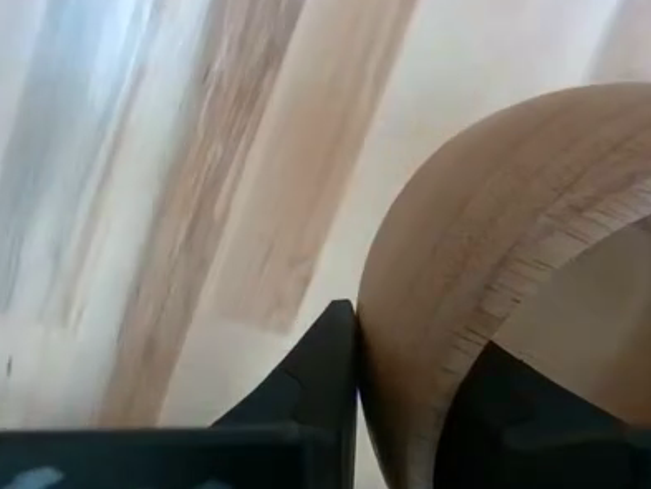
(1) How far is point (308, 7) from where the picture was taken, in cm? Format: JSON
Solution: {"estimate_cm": 21.5}
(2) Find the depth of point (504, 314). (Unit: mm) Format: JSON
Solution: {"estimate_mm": 70}
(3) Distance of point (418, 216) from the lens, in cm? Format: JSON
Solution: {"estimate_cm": 9.1}
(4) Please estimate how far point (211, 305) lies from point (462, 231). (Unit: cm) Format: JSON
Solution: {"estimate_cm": 17.8}
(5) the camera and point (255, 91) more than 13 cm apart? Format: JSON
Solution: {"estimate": true}
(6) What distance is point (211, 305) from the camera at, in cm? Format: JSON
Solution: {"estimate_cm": 23.9}
